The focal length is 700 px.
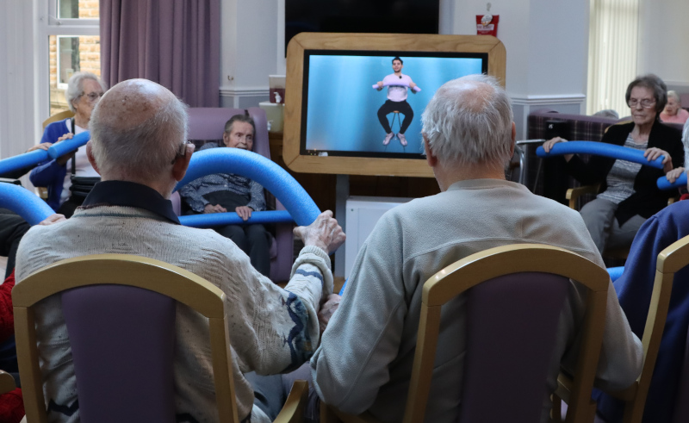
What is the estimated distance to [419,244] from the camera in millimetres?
1218

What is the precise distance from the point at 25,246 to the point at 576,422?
1031 mm

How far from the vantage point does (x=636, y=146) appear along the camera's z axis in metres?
3.45

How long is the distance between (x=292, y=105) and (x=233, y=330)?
8.37 feet

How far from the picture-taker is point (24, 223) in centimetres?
317

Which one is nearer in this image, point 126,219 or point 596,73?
point 126,219

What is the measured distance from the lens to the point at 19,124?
5289 millimetres

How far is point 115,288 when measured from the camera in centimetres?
106

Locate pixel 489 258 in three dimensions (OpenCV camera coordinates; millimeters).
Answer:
(227, 74, 1089)

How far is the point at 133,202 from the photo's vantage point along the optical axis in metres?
1.21

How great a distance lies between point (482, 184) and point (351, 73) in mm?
2451

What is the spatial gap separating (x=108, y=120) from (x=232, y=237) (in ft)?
7.26

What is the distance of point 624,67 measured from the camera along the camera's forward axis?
25.2 ft

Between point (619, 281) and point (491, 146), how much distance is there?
0.54 meters

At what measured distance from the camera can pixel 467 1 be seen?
4.82 meters

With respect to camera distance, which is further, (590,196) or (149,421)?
(590,196)

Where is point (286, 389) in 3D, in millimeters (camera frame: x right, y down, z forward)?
(-134, 410, 1603)

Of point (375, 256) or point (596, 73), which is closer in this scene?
point (375, 256)

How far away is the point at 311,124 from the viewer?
3.65m

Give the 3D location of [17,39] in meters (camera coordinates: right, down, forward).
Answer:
(-2.44, -1.29, 5.21)

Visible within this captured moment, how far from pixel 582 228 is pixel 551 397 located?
42 cm

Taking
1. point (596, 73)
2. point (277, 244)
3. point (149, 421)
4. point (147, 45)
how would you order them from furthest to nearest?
point (596, 73), point (147, 45), point (277, 244), point (149, 421)

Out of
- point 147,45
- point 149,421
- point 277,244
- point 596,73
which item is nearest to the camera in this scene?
point 149,421
